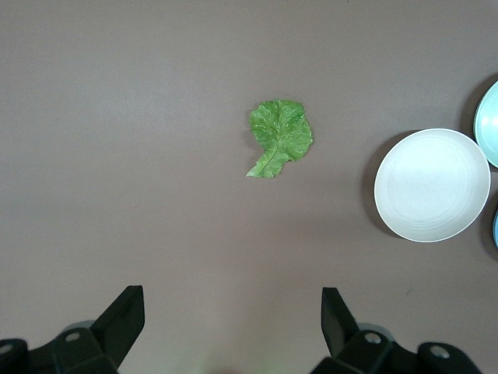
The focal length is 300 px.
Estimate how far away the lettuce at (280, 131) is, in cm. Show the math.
Physical span ~ 14.4 cm
Edges: (278, 173), (283, 99)
Apparent span = sqrt((283 - 278)**2 + (173 - 99)**2) = 74 px
Depth = focal length * physical span / apparent span = 300 * 14.4 / 74 = 58.4 cm
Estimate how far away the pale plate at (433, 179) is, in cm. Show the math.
Physical span ~ 22.4 cm
Edges: (432, 128), (432, 241)
Apparent span = 241 - 128 = 113 px
Depth = focal length * physical span / apparent span = 300 * 22.4 / 113 = 59.5 cm
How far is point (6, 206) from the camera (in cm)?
63.0
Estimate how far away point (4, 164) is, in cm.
61.5
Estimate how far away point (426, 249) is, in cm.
63.6
